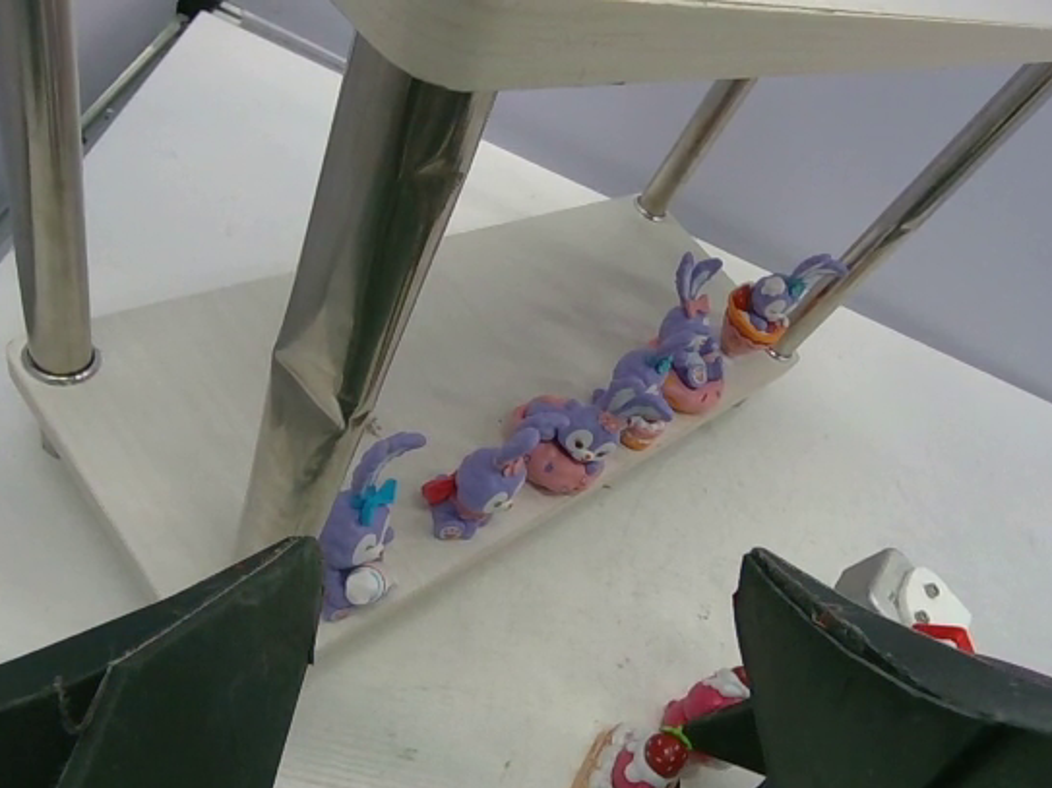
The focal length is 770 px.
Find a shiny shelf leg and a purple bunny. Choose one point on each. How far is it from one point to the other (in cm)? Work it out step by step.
Shiny shelf leg: pixel (403, 140), depth ≈ 12.5 cm
Purple bunny: pixel (355, 533), depth ≈ 30.6 cm
Difference in the image plane ≈ 9.6 cm
Depth difference = 30.6 - 12.5 = 18.1 cm
Total distance = sqrt(difference in the image plane^2 + depth difference^2) = sqrt(9.6^2 + 18.1^2) = 20.5 cm
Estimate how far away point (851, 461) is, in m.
0.69
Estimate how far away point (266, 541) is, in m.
0.24
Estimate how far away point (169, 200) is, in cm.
51.1
